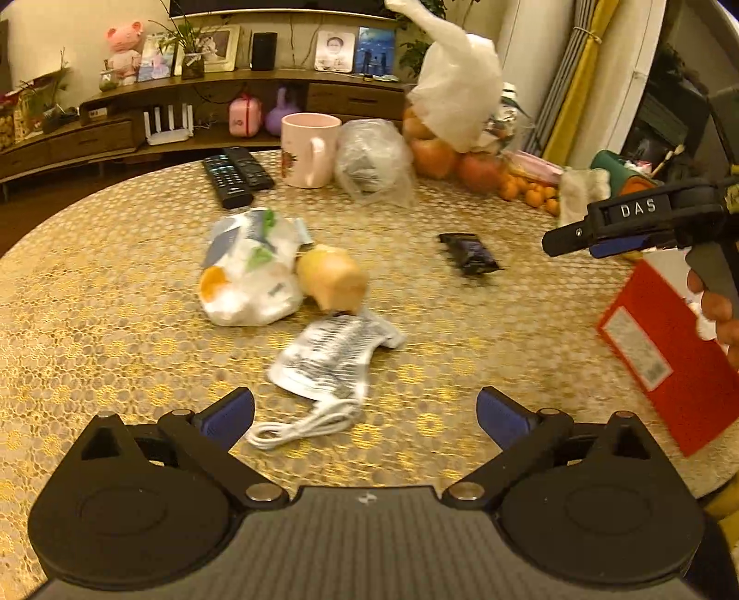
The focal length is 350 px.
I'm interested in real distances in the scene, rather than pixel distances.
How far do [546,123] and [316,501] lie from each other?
1.853m

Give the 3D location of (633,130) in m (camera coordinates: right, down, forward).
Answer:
(1.316, -0.868, 1.147)

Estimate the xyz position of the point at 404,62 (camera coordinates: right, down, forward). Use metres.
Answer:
(0.198, -1.251, 1.439)

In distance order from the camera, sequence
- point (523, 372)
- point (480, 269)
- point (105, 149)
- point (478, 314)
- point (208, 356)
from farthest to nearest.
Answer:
point (105, 149), point (480, 269), point (478, 314), point (523, 372), point (208, 356)

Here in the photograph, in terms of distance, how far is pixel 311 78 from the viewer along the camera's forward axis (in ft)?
4.222

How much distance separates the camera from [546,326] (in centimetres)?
33.7

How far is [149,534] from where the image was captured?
0.132 ft

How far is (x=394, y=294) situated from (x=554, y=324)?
0.603 feet

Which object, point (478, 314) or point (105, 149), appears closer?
point (478, 314)

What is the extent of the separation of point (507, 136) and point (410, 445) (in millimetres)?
506

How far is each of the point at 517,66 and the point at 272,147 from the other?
127.3 cm

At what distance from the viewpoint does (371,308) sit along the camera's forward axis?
1.035 ft

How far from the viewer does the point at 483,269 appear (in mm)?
367

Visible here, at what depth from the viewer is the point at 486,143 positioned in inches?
19.22

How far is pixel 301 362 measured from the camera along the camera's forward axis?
248mm

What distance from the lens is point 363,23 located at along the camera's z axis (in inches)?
53.41

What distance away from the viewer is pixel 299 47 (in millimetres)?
1406

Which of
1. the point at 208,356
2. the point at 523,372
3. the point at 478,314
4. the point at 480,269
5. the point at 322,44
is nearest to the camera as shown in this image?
the point at 208,356

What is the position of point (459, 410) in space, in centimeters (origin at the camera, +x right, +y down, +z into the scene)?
(7.2, 8.0, 25.2)

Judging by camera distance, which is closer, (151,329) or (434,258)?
(151,329)

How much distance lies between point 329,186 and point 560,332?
14.31 inches

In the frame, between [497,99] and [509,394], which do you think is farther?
[497,99]

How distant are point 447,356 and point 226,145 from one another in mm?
1550
